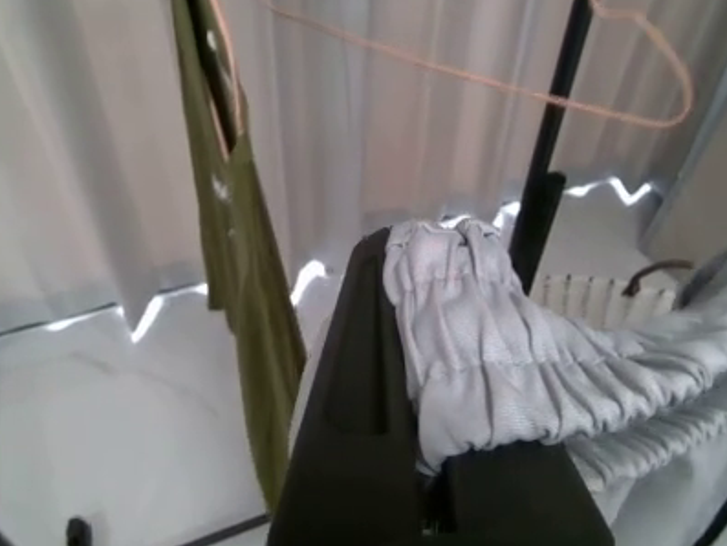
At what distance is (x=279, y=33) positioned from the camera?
3.789 ft

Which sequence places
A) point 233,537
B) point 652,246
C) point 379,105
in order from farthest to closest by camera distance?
point 652,246 > point 379,105 > point 233,537

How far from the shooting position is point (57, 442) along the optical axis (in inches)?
47.87

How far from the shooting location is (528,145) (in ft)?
5.410

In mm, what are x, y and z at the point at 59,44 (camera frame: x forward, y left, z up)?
(1036, 544, 408)

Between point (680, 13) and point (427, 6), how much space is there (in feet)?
2.399

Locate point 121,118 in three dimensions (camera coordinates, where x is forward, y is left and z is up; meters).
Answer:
(1.188, 0.492, 0.315)

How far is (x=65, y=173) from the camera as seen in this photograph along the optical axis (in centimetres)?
117.5

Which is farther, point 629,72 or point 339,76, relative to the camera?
point 629,72

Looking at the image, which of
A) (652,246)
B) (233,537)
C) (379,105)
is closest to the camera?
(233,537)

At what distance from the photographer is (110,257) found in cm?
129.1

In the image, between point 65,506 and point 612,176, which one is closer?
point 65,506

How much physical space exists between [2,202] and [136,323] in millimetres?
407

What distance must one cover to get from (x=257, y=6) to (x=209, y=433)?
0.862m

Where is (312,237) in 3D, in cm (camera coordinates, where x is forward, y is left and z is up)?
(151.2, 13.2, 9.1)

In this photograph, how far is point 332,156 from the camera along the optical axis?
137.6cm

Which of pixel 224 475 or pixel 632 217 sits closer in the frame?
pixel 224 475

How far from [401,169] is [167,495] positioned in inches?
36.96

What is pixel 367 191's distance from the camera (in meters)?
1.532

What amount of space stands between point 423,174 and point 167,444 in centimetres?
91.5

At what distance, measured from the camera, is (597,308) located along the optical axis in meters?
1.017

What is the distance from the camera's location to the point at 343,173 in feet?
4.606

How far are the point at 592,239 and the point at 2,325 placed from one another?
5.244 feet
